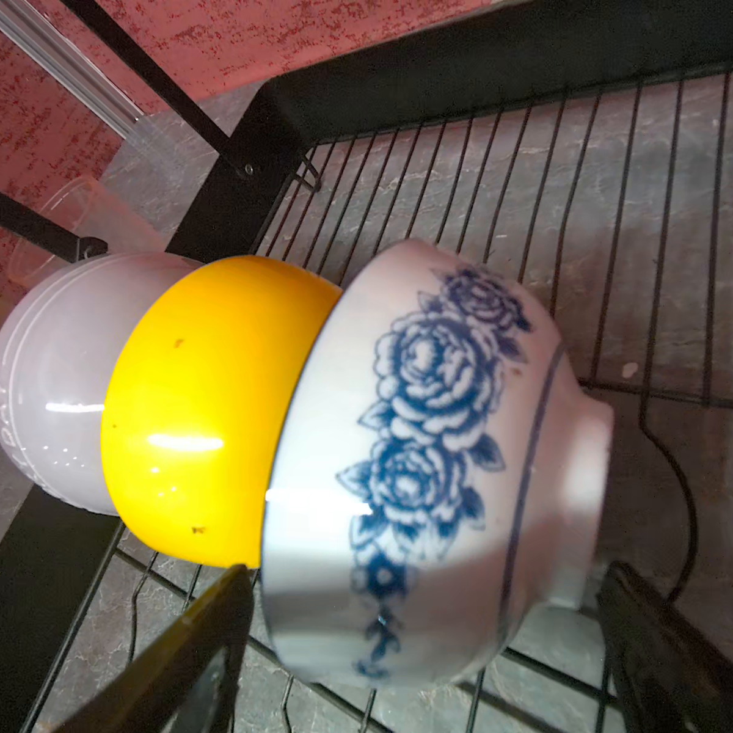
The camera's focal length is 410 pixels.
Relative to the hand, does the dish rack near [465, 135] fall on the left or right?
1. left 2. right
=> 2. right
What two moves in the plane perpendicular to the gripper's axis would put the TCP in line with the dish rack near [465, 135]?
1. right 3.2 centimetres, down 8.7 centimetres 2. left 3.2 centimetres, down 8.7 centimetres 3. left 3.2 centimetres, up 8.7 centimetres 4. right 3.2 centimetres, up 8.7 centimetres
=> 4. right 3.2 centimetres, up 8.7 centimetres
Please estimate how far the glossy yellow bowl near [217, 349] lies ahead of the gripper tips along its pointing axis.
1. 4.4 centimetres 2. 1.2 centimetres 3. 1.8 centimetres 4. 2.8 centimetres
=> 1. 4.4 centimetres
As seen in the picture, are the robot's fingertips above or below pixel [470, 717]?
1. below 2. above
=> 2. above
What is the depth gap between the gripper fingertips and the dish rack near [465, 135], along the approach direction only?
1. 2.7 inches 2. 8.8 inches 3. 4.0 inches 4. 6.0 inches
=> 2. 8.8 inches
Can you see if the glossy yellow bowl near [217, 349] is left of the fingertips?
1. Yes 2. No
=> 1. Yes
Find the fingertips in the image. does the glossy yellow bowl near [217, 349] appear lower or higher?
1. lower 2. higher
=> 2. higher
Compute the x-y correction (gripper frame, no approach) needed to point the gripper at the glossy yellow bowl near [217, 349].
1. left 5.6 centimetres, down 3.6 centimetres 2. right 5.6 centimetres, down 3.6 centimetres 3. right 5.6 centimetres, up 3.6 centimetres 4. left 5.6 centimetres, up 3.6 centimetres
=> 4. left 5.6 centimetres, up 3.6 centimetres
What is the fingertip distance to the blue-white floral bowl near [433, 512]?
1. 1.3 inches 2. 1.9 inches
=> 1. 1.3 inches
